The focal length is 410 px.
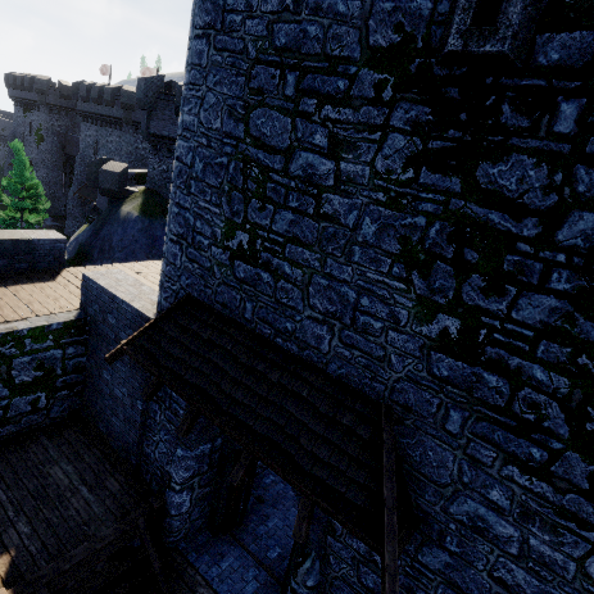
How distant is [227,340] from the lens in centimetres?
707

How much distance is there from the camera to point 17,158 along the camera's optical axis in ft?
87.6

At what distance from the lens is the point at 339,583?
6.61 metres

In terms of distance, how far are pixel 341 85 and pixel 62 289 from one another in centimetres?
961

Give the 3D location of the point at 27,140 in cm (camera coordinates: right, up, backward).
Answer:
(-3709, 2164, -5431)

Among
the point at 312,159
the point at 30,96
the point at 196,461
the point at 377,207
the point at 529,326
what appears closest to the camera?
the point at 529,326

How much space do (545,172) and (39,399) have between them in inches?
438

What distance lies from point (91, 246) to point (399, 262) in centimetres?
2490

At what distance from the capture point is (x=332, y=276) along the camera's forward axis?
5848 millimetres

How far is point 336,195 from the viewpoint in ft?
18.4

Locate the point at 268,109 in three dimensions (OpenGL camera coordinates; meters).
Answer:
(-0.43, 2.86, -6.08)

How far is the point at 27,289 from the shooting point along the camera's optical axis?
10771 mm

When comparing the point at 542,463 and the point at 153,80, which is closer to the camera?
the point at 542,463

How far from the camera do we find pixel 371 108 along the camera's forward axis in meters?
5.13

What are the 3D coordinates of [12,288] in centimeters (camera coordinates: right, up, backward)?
(-754, 27, -1065)

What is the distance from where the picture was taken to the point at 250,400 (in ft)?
21.3

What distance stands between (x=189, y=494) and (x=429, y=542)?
5.23 meters

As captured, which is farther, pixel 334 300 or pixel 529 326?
pixel 334 300

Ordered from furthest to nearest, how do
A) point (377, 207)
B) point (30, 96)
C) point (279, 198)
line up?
1. point (30, 96)
2. point (279, 198)
3. point (377, 207)

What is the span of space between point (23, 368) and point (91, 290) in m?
2.26

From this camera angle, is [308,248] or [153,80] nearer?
[308,248]

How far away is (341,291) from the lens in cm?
580

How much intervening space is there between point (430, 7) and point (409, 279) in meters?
3.14
